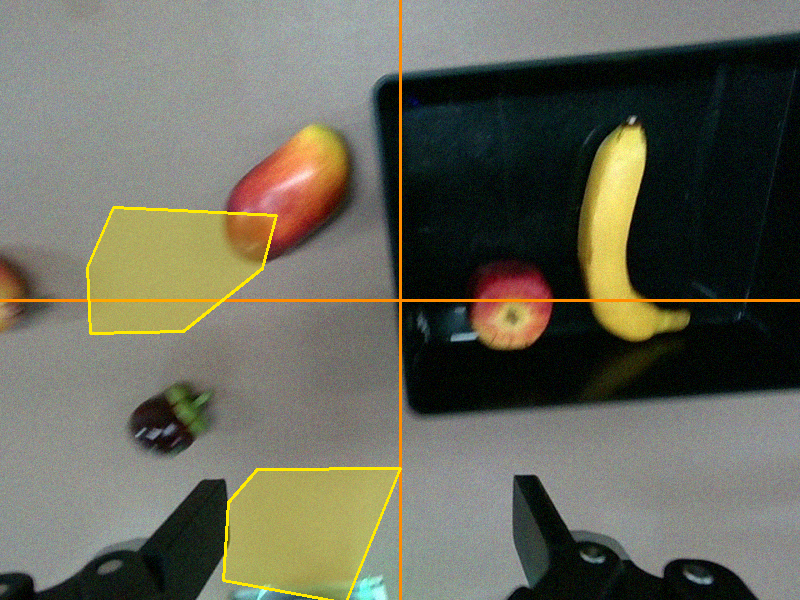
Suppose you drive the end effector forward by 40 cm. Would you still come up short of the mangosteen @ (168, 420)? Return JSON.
{"answer": false}
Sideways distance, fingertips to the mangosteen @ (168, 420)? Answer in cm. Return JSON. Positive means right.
{"right_cm": -20.9}
